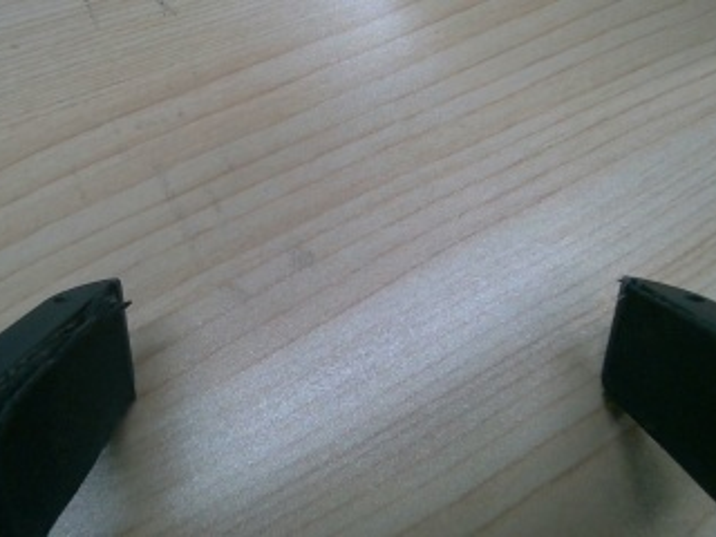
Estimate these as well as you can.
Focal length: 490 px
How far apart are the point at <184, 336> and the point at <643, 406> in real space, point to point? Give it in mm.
84 millimeters
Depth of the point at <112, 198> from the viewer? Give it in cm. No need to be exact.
11 centimeters
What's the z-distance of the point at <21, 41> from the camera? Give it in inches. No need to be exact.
5 inches
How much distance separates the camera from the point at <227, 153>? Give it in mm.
120 millimeters
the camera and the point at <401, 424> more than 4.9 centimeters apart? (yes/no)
Yes
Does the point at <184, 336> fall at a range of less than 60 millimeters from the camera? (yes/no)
No
